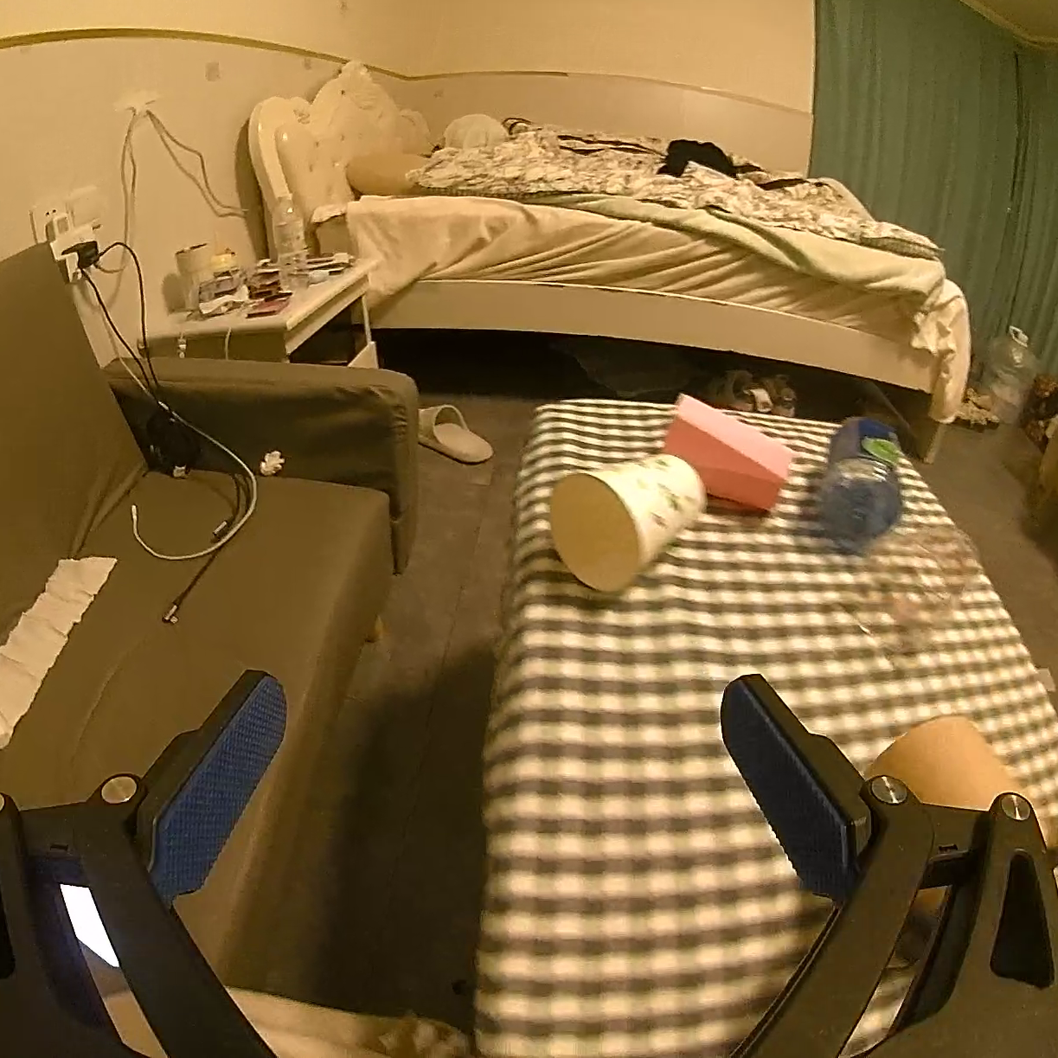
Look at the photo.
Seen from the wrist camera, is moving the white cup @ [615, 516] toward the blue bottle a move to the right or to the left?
right

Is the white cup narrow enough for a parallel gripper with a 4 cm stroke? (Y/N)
N

